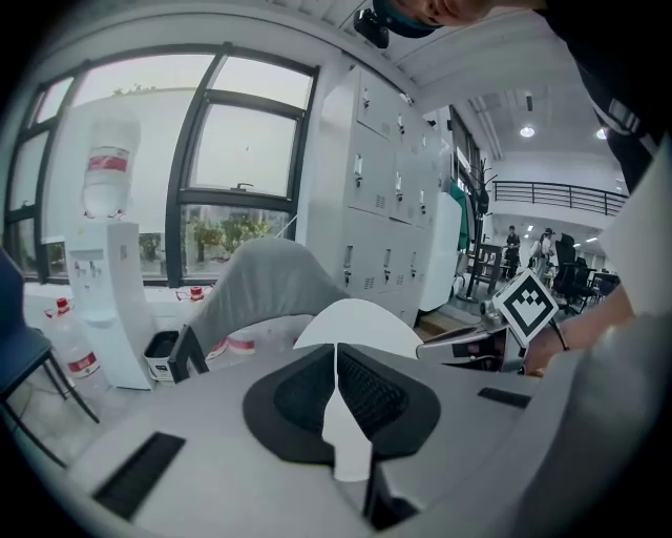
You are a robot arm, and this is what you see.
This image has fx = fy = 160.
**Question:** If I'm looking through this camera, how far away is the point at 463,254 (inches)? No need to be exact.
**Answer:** 91in

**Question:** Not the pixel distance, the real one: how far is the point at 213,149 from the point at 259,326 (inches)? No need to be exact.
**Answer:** 54in

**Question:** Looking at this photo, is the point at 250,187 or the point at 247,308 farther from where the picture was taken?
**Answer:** the point at 250,187

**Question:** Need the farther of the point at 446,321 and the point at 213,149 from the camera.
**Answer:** the point at 446,321

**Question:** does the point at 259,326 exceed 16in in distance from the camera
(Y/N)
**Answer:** Y

